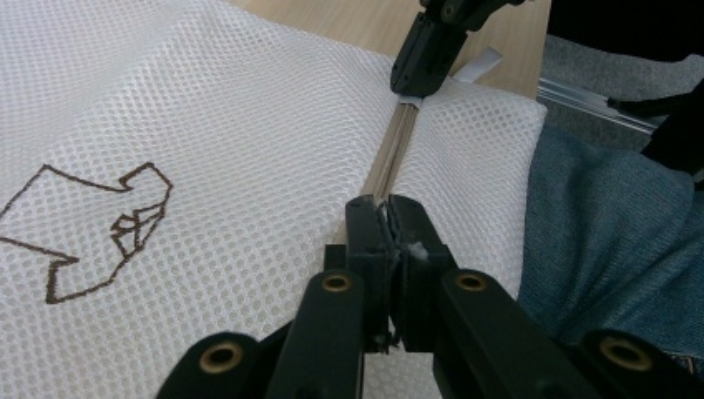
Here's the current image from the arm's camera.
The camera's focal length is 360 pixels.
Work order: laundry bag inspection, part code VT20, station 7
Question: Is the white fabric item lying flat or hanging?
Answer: It is lying mostly flat on the table.

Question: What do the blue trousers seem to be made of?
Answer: Blue denim fabric

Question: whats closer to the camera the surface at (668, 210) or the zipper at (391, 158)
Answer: the zipper at (391, 158)

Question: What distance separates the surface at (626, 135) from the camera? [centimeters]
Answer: 107.1 cm

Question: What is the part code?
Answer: The part code is VT20.

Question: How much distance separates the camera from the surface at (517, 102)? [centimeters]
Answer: 19.4 cm

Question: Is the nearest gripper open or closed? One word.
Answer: Closed

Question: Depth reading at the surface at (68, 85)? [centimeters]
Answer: 18.3 cm

